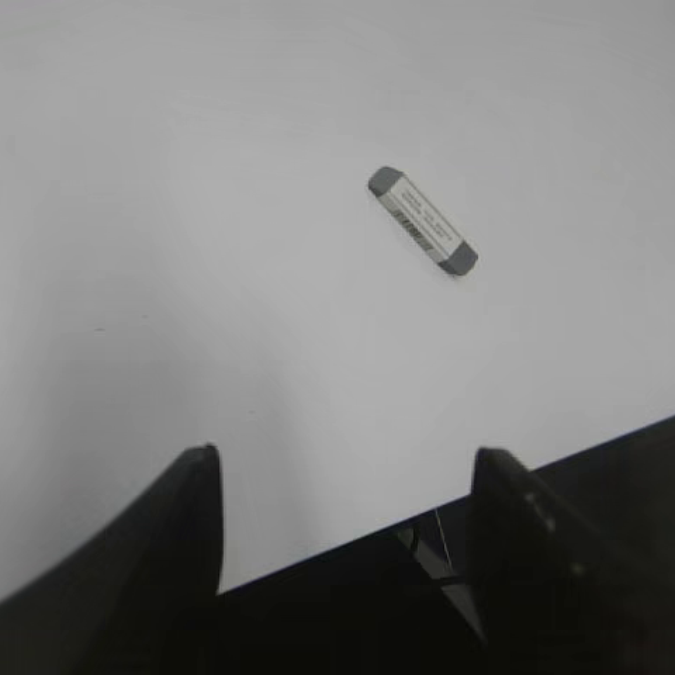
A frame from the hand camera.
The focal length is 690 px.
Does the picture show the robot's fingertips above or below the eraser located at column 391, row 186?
below
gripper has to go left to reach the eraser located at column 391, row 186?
no
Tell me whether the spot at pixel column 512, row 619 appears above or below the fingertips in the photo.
below
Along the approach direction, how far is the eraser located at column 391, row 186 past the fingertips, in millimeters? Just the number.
227
